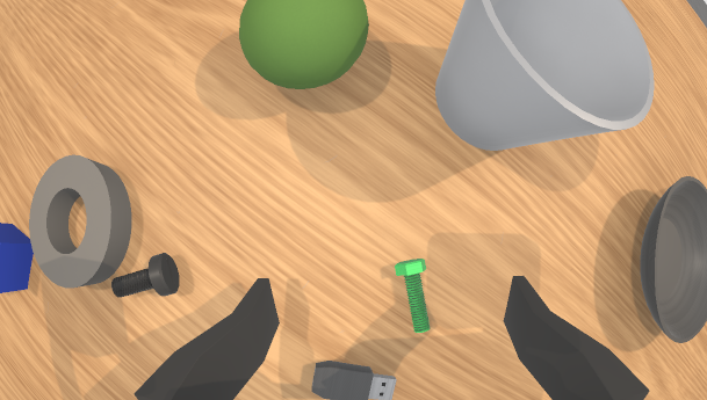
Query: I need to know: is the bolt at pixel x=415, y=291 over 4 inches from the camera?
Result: yep
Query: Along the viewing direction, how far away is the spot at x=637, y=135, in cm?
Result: 17.9 centimeters
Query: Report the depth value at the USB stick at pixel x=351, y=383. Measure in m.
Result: 0.135 meters
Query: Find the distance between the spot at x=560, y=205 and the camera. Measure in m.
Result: 0.164 meters
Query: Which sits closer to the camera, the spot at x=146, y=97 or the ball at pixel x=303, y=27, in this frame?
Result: the ball at pixel x=303, y=27
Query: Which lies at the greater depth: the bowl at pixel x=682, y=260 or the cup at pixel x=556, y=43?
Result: the bowl
